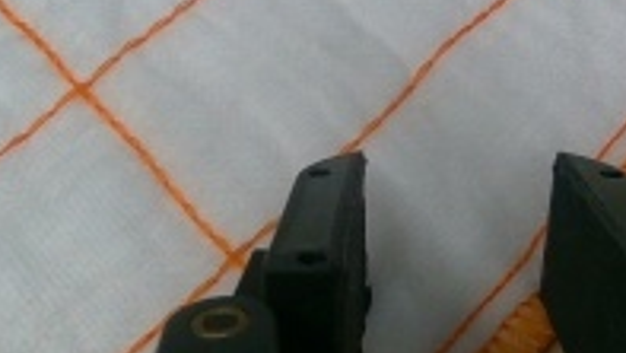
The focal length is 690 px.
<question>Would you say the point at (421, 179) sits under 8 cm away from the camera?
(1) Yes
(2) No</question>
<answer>2</answer>
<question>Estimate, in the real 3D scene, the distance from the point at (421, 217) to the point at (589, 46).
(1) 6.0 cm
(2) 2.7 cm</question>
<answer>1</answer>
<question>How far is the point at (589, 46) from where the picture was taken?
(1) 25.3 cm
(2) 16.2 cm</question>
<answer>2</answer>
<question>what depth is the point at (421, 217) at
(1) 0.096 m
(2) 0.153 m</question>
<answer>2</answer>
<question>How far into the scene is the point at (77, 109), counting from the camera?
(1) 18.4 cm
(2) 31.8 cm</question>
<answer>1</answer>
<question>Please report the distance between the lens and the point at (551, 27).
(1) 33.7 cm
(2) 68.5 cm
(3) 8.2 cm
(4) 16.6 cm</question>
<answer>4</answer>
